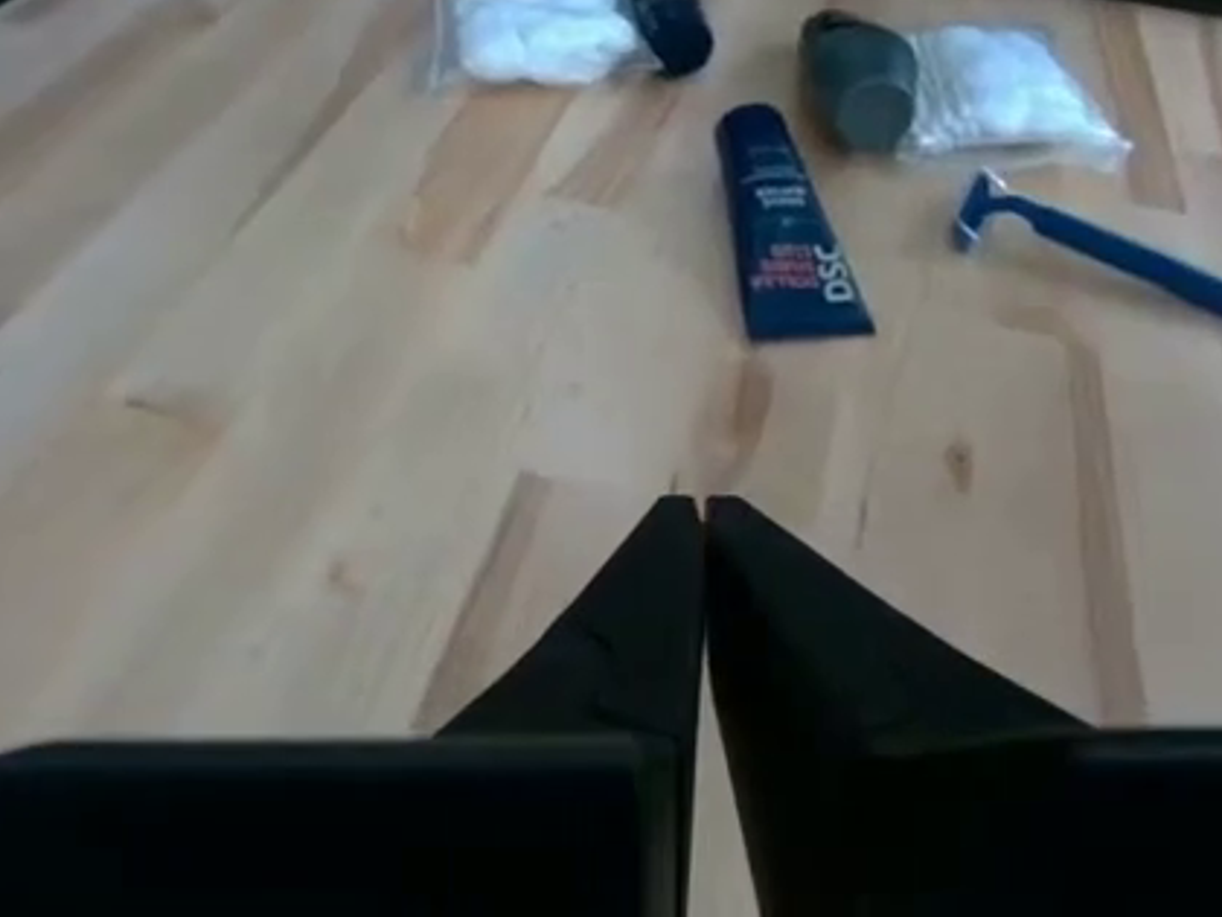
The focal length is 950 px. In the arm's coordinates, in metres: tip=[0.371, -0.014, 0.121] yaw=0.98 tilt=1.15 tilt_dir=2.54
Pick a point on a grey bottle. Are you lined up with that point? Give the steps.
Grey bottle: pixel (859, 82)
Going straight down, the gripper lands at: (652, 908)
Offset right in the image: about 0.083 m
Offset up in the image: about 0.286 m
Image right, in the arm's axes = (cos(yaw), sin(yaw)) = (cos(0.98), sin(0.98)) = (0.557, 0.830)
Image up, in the arm's axes = (-sin(yaw), cos(yaw)) = (-0.830, 0.557)
Move = offset right * image right + offset up * image up = 0.083 * (0.557, 0.830) + 0.286 * (-0.830, 0.557) = (-0.191, 0.228) m
Target = tip + move = (0.371, -0.014) + (-0.191, 0.228) = (0.180, 0.214) m
Distance to move = sqrt((-0.191)^2 + 0.228^2) = 0.297 m
Lined up (within 0.02 m)? 0.297 >= 0.02, so no
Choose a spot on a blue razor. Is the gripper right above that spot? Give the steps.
Blue razor: pixel (1112, 248)
Going straight down, the gripper lands at: (652, 908)
Offset right in the image: about 0.174 m
Offset up in the image: about 0.222 m
Image right, in the arm's axes = (cos(yaw), sin(yaw)) = (cos(0.98), sin(0.98)) = (0.557, 0.830)
Image up, in the arm's axes = (-sin(yaw), cos(yaw)) = (-0.830, 0.557)
Move = offset right * image right + offset up * image up = 0.174 * (0.557, 0.830) + 0.222 * (-0.830, 0.557) = (-0.087, 0.268) m
Target = tip + move = (0.371, -0.014) + (-0.087, 0.268) = (0.284, 0.254) m
Distance to move = sqrt((-0.087)^2 + 0.268^2) = 0.282 m
Lined up (within 0.02 m)? 0.282 >= 0.02, so no
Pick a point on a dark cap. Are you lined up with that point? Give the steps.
Dark cap: pixel (670, 24)
Going straight down, the gripper lands at: (652, 908)
Offset right in the image: about 0.010 m
Offset up in the image: about 0.350 m
Image right, in the arm's axes = (cos(yaw), sin(yaw)) = (cos(0.98), sin(0.98)) = (0.557, 0.830)
Image up, in the arm's axes = (-sin(yaw), cos(yaw)) = (-0.830, 0.557)
Move = offset right * image right + offset up * image up = 0.010 * (0.557, 0.830) + 0.350 * (-0.830, 0.557) = (-0.285, 0.203) m
Target = tip + move = (0.371, -0.014) + (-0.285, 0.203) = (0.086, 0.189) m
Distance to move = sqrt((-0.285)^2 + 0.203^2) = 0.350 m
Lined up (within 0.02 m)? 0.350 >= 0.02, so no
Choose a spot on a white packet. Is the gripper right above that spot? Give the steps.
White packet: pixel (1016, 85)
Going straight down, the gripper lands at: (652, 908)
Offset right in the image: about 0.158 m
Offset up in the image: about 0.316 m
Image right, in the arm's axes = (cos(yaw), sin(yaw)) = (cos(0.98), sin(0.98)) = (0.557, 0.830)
Image up, in the arm's axes = (-sin(yaw), cos(yaw)) = (-0.830, 0.557)
Move = offset right * image right + offset up * image up = 0.158 * (0.557, 0.830) + 0.316 * (-0.830, 0.557) = (-0.174, 0.307) m
Target = tip + move = (0.371, -0.014) + (-0.174, 0.307) = (0.197, 0.293) m
Distance to move = sqrt((-0.174)^2 + 0.307^2) = 0.353 m
Lined up (within 0.02 m)? 0.353 >= 0.02, so no
